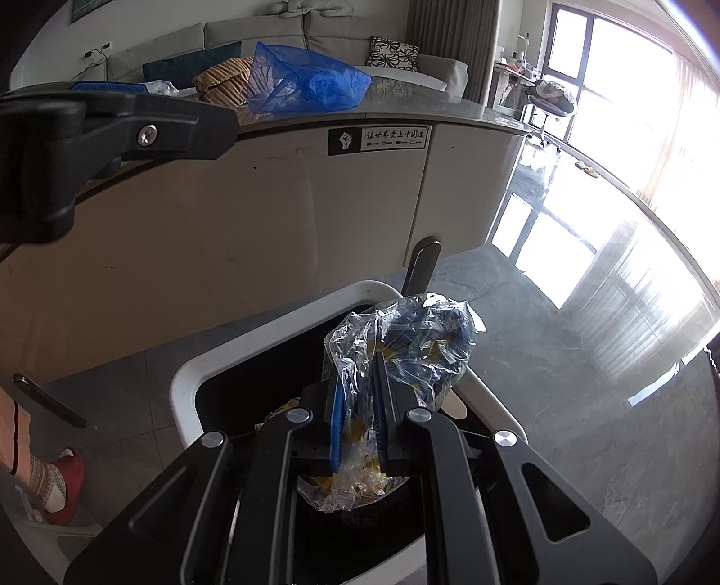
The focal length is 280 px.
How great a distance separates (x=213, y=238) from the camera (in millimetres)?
243

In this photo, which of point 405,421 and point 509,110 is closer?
point 405,421

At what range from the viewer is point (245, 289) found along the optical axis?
312 mm

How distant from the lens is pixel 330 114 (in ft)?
0.670

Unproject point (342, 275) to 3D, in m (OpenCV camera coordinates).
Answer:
(-0.022, -0.028, 0.375)

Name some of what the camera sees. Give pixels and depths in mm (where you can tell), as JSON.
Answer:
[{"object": "red slipper", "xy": [68, 486]}, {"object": "crumpled clear plastic wrapper", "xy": [405, 342]}, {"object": "cream side panel", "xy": [270, 216], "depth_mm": 259}]

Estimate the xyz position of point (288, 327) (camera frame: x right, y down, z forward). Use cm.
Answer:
(-5.4, 2.5, 20.6)

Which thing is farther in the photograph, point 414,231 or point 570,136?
point 570,136

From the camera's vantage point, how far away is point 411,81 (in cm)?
133.7

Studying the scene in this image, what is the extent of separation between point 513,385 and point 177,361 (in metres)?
0.684

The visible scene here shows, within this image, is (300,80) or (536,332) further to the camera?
(536,332)

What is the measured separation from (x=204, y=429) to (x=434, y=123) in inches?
13.97

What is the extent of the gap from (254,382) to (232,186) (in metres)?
0.168

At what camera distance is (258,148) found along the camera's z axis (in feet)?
0.661

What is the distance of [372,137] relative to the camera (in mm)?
240

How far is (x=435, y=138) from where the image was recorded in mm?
268

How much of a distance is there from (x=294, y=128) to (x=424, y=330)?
0.641 ft

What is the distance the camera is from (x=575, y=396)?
44.8 centimetres
